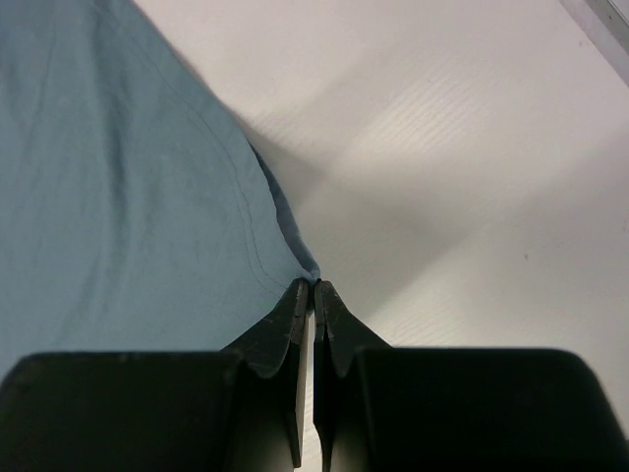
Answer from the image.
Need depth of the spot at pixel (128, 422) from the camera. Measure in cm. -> Roughly 3.0 cm.
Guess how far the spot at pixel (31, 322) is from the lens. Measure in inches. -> Roughly 13.6 in.
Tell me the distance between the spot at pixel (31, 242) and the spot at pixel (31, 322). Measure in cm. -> Roughly 7.4 cm.
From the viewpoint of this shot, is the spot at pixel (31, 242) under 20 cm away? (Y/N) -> N.
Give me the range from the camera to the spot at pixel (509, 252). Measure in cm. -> Roughly 25.0 cm.
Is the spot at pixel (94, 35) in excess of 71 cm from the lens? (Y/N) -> N.
